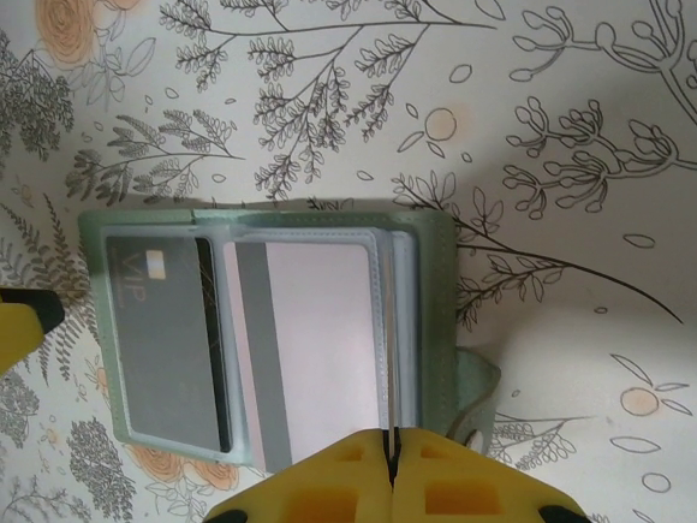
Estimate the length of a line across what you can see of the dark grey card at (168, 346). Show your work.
Actual size ≈ 8.4 cm
Endpoints: (157, 237), (179, 441)
Size in pixels = √((179 - 157)² + (441 - 237)²) = 205 px
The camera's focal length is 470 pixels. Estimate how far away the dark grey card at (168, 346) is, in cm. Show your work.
Depth = focal length · actual size / size in pixels = 470 · 8.4 / 205 = 19.3 cm
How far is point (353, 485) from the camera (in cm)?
7.0
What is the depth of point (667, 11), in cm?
10.0
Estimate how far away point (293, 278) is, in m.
0.14
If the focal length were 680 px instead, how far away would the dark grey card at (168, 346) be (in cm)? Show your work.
Depth = focal length · actual size / size in pixels = 680 · 8.4 / 205 = 27.9 cm
